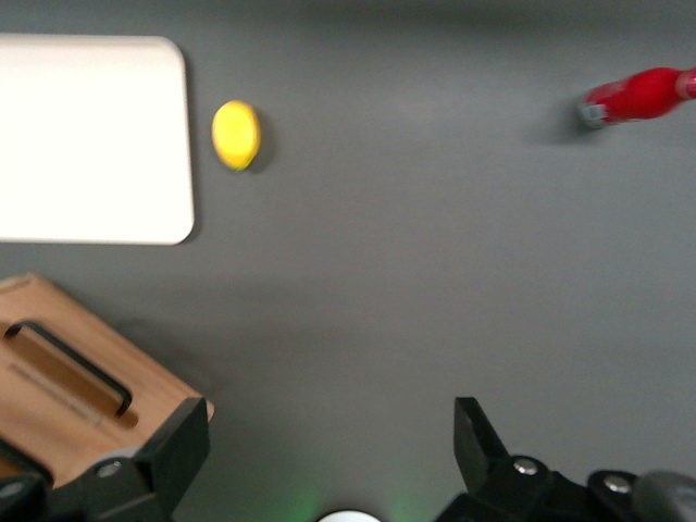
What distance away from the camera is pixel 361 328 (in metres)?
0.632

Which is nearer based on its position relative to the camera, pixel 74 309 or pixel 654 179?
pixel 654 179

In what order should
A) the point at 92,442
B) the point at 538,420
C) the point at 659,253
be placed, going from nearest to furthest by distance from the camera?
the point at 92,442 < the point at 659,253 < the point at 538,420

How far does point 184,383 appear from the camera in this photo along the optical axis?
657 mm

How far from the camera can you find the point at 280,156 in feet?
1.900

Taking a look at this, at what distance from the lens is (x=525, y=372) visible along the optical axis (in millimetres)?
642

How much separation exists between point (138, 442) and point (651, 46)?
0.823 meters

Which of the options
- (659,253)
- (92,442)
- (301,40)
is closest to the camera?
(92,442)

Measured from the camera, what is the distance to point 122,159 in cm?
58.0

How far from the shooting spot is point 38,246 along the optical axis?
0.613 m

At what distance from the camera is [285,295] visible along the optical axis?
622mm

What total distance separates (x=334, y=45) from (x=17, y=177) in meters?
0.482

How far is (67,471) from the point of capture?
423 mm

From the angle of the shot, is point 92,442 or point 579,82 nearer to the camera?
point 92,442

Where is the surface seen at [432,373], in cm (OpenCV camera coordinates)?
(12.2, 17.3, 64.6)

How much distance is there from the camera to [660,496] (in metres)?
0.084

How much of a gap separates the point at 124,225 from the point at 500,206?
0.538 metres

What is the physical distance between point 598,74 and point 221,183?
529mm

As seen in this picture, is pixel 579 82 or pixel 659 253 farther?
pixel 659 253

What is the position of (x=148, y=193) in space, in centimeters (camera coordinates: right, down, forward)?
(-28.9, -9.7, 58.9)

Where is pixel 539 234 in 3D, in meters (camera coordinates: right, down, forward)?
(0.266, -0.039, 0.596)

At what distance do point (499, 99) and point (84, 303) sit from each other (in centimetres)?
67.2

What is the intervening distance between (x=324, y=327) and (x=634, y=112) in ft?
1.556
